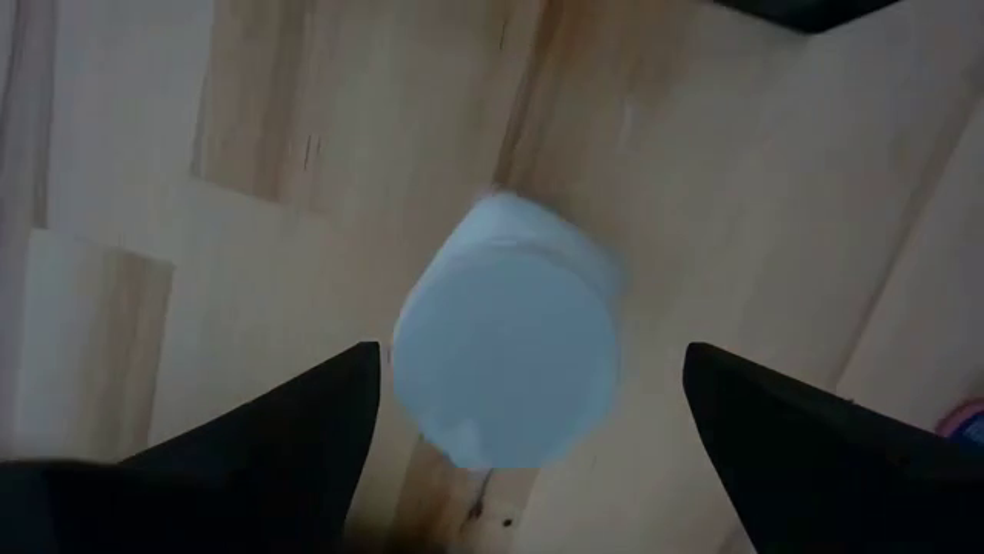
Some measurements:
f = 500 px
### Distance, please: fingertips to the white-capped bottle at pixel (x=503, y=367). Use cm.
2.7 cm

